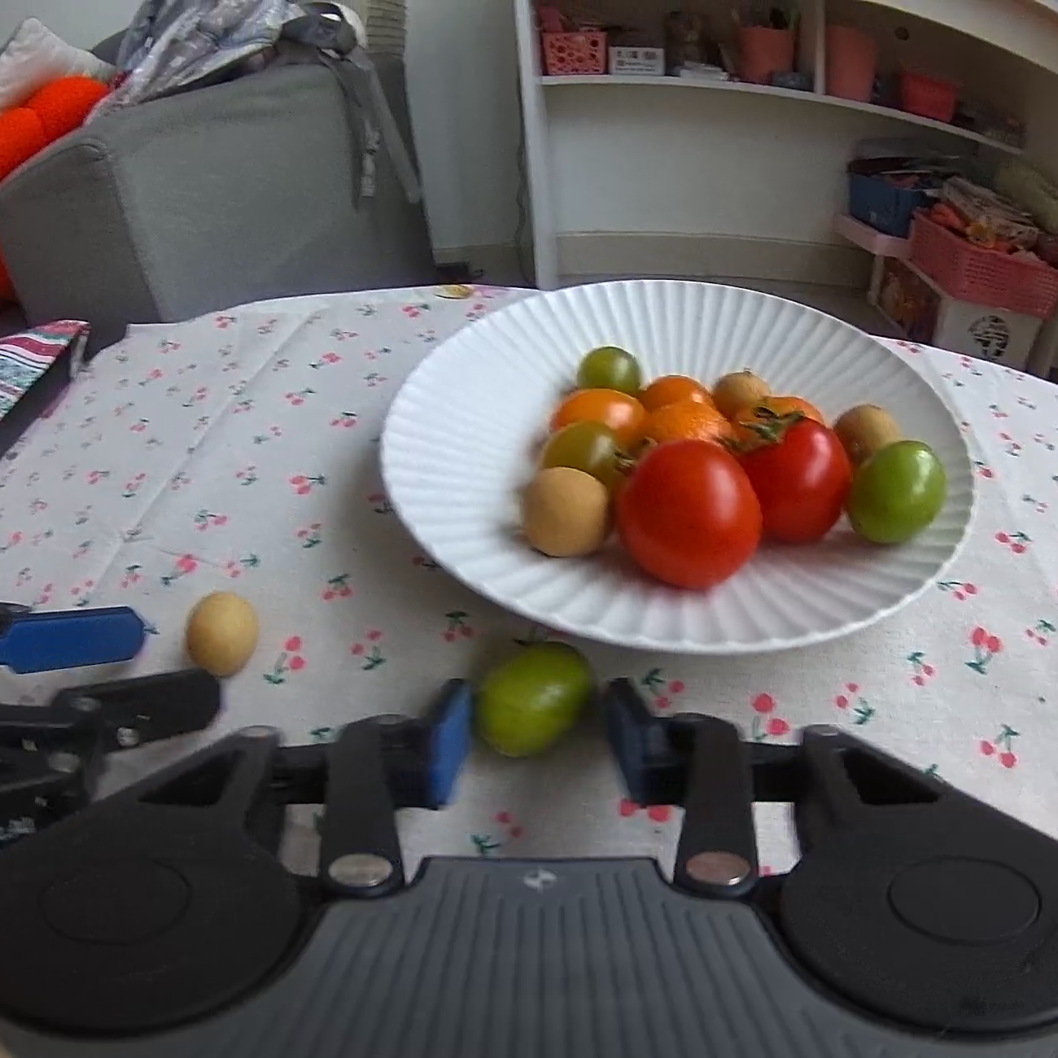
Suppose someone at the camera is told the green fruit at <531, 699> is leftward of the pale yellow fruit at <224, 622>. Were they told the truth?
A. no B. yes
A. no

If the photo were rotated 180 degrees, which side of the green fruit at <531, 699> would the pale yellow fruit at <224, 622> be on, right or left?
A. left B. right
B. right

